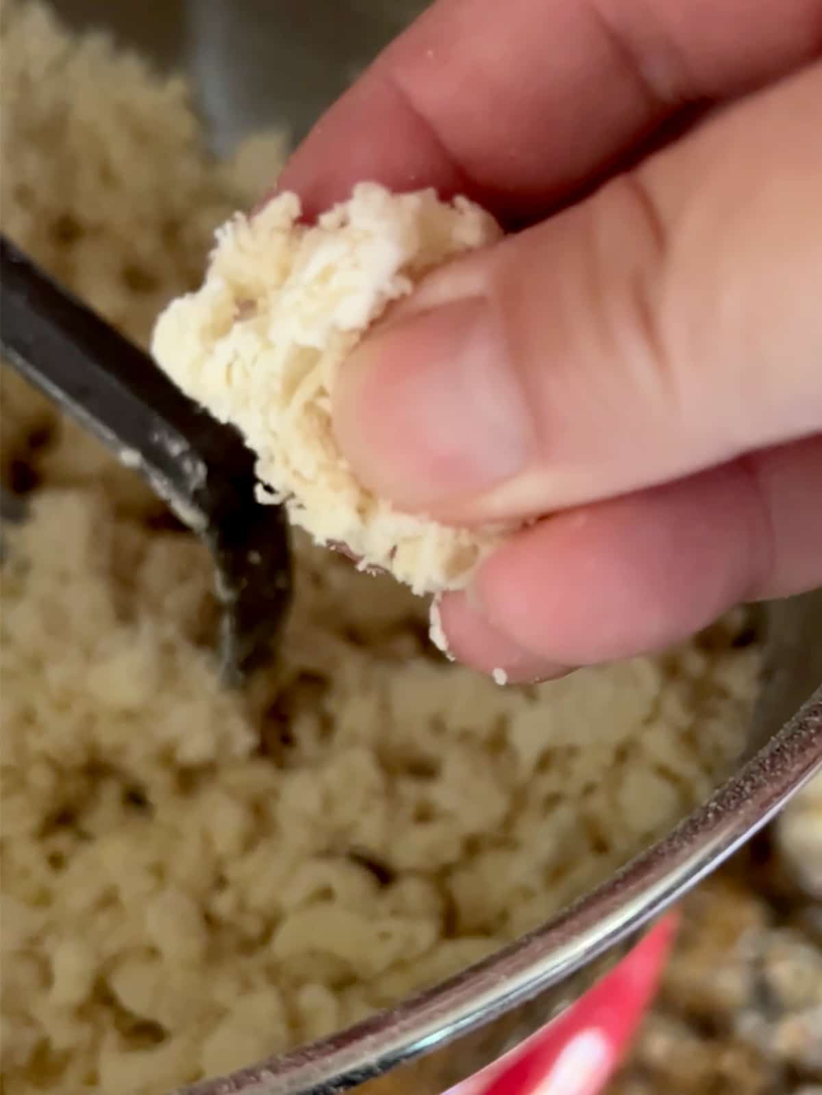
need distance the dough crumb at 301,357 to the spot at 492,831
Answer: Going straight from the dough crumb at 301,357 to the spot at 492,831 covers 61 millimeters.
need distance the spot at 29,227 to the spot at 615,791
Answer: Going straight from the spot at 29,227 to the spot at 615,791 covers 103 millimeters.
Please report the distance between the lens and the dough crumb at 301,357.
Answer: The distance between the lens and the dough crumb at 301,357 is 163 millimeters.
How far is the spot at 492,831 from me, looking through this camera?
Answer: The z-distance from the camera to the spot at 492,831 is 200 millimeters.
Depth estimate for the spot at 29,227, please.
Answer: The photo places the spot at 29,227 at a depth of 243 millimeters.
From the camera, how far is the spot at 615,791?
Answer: By my estimate, the spot at 615,791 is 199 millimeters from the camera.
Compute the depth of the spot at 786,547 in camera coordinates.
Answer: From where the picture was taken, the spot at 786,547 is about 183 millimeters away.
